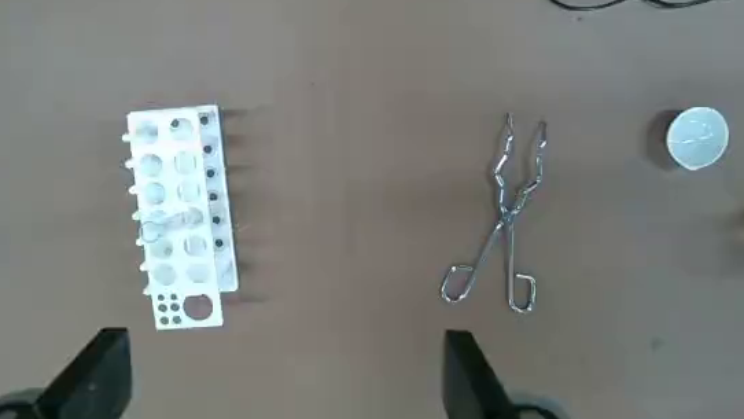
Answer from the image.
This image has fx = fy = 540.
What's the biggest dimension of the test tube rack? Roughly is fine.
approximately 224mm
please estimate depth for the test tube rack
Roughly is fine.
approximately 529mm
